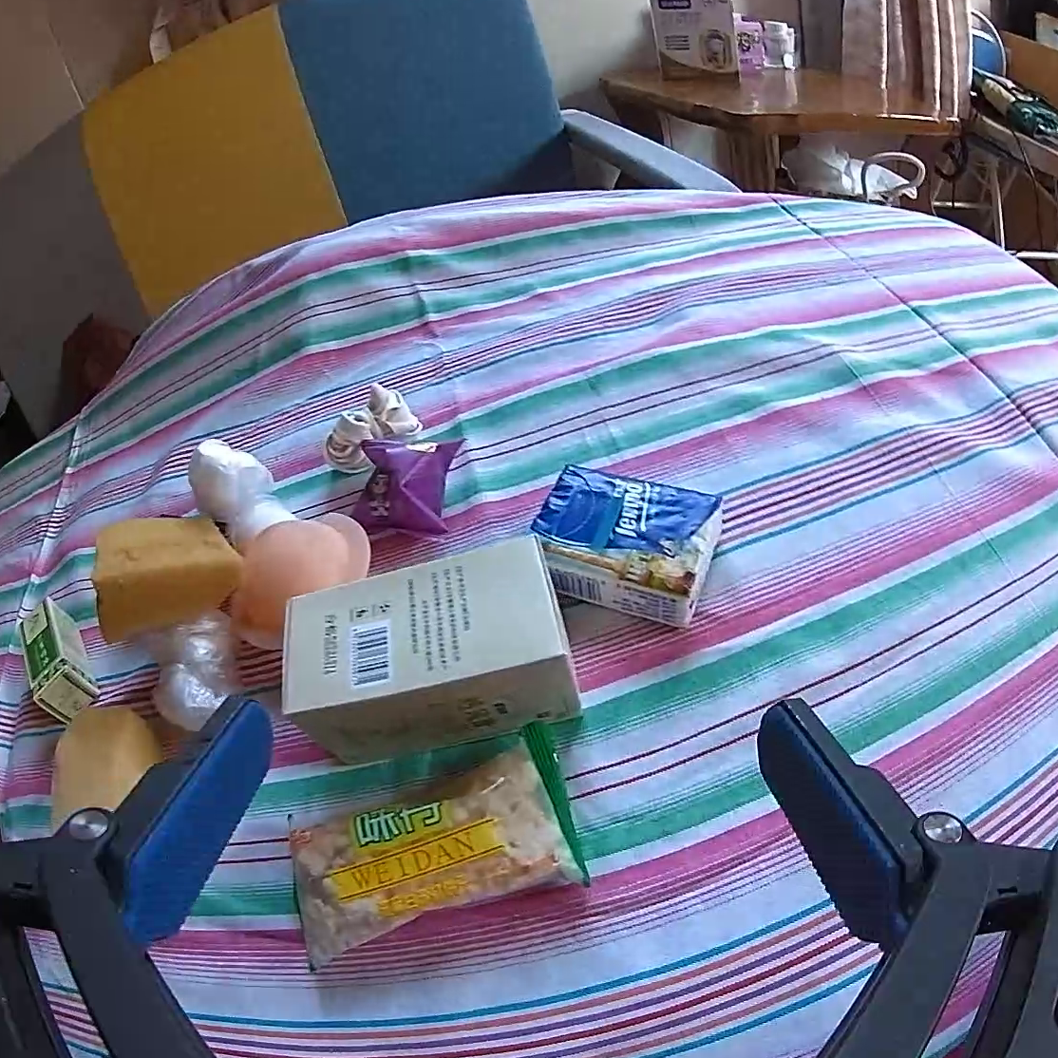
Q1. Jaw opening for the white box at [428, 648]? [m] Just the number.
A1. 0.07

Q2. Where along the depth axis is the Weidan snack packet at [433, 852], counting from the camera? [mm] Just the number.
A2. 166

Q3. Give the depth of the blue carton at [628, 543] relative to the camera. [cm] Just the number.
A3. 23

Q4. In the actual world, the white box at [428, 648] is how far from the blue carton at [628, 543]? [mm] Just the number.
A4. 90

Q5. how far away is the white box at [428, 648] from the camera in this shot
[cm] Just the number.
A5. 19

